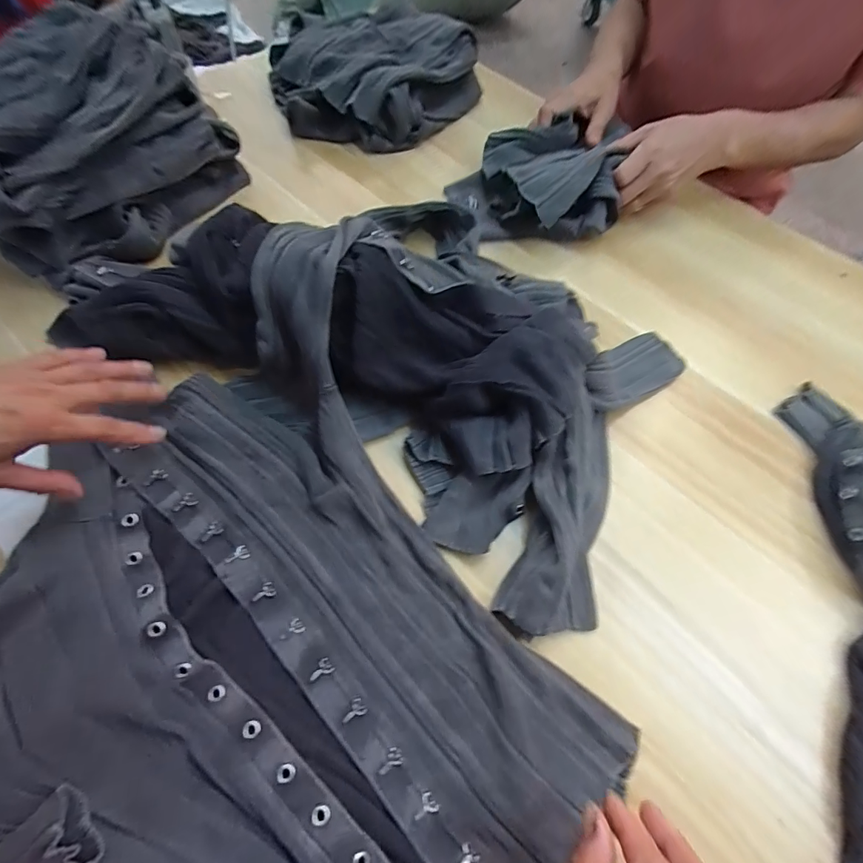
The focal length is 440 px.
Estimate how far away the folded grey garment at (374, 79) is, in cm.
65.7
